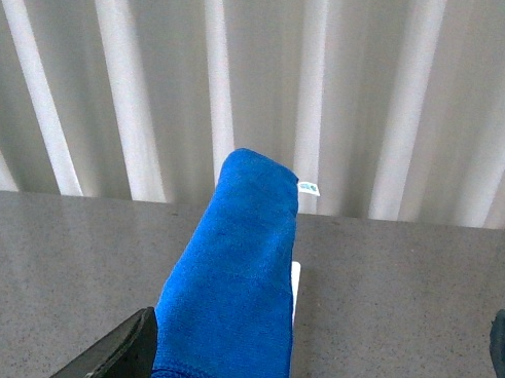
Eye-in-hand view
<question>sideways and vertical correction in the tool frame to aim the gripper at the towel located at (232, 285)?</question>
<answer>Aligning the claw with the towel located at (232, 285) in gripper coordinates takes 4.7 centimetres left and 11.9 centimetres down.</answer>
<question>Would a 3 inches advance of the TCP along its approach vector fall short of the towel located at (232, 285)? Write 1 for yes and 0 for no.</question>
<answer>1</answer>
